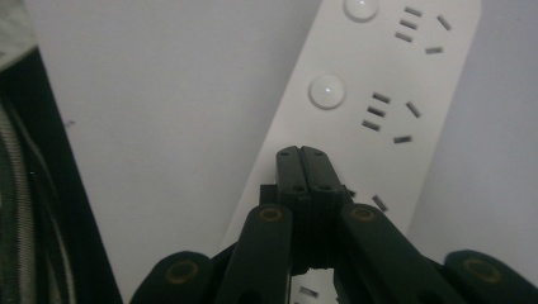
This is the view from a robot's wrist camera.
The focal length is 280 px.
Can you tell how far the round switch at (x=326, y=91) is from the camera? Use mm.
approx. 114 mm
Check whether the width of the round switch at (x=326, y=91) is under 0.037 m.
yes
